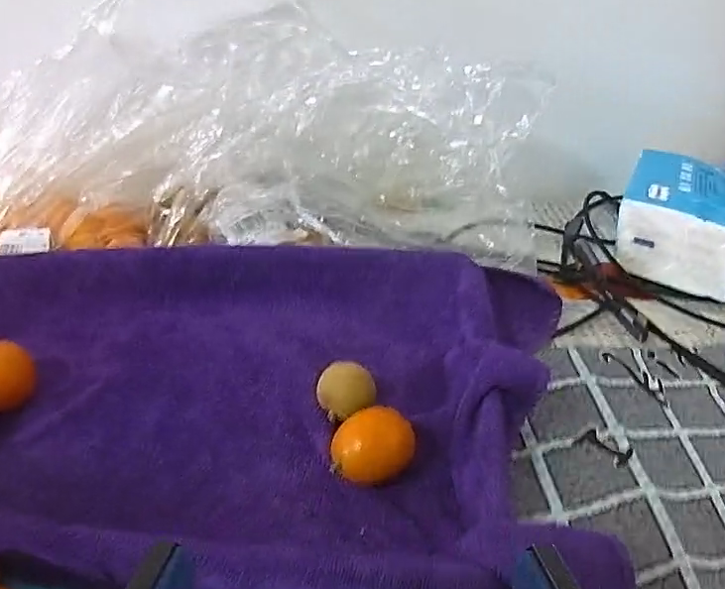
(1) Please report the distance between the lens and the point at (608, 66).
Solution: 18.6 inches.
(2) What is the distance between the camera and the point at (115, 88)?
Solution: 16.1 inches.
(3) Depth estimate for the point at (532, 270), please.
Solution: 15.0 inches.
(4) Guess how far the point at (573, 228) is from the lens.
Solution: 17.4 inches.
(5) Range to the point at (587, 69)?
Solution: 18.6 inches.
